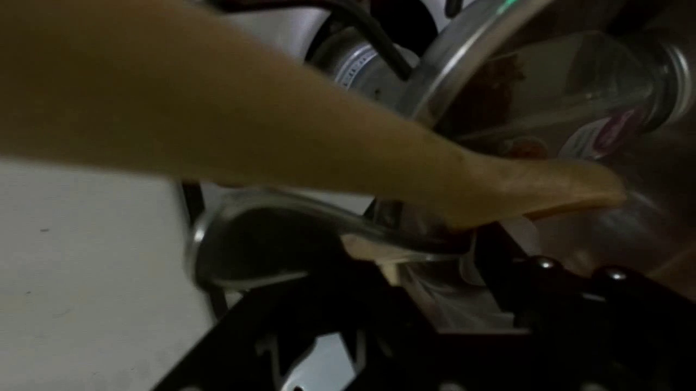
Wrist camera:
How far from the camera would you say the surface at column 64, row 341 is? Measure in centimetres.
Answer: 15.5 centimetres
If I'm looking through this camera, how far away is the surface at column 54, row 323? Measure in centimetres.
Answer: 14.9 centimetres
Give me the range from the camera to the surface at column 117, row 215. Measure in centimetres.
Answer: 14.5 centimetres
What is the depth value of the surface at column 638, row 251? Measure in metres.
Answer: 0.193 metres
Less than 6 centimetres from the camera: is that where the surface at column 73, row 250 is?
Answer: no
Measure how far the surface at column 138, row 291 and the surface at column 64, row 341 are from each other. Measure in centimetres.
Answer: 3.1 centimetres
